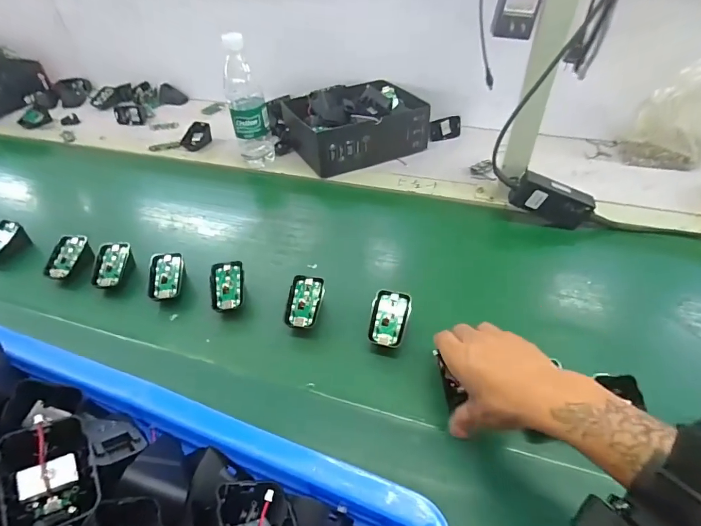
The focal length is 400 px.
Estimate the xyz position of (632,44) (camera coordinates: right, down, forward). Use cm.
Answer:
(49.9, -38.6, 70.2)

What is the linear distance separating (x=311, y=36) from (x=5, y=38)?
0.906 m

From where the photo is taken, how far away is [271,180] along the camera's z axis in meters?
0.752

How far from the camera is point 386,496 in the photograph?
0.234 m

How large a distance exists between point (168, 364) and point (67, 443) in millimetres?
204

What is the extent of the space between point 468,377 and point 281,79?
101.4cm

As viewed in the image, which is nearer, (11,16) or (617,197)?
(617,197)

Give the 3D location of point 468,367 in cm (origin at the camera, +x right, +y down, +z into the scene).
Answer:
(10.3, 9.1, 34.7)

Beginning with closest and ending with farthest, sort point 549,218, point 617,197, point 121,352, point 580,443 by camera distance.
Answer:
point 580,443 < point 121,352 < point 549,218 < point 617,197

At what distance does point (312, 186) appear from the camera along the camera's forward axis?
2.394 ft

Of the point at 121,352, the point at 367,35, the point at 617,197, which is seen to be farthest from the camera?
the point at 367,35

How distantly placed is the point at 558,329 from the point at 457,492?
1.744 ft

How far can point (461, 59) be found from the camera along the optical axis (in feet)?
3.059

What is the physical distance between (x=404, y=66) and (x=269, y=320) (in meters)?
0.805

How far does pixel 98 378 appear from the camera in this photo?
304 millimetres

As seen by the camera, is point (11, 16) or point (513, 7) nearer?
point (513, 7)

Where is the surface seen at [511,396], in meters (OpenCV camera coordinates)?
(0.125, 0.104, 0.308)

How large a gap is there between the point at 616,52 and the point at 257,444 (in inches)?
34.31

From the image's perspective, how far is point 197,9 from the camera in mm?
1023

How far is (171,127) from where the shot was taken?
0.948 meters

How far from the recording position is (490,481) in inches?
14.63

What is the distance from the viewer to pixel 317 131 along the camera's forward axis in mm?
694

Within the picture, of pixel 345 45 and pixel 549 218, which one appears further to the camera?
pixel 345 45
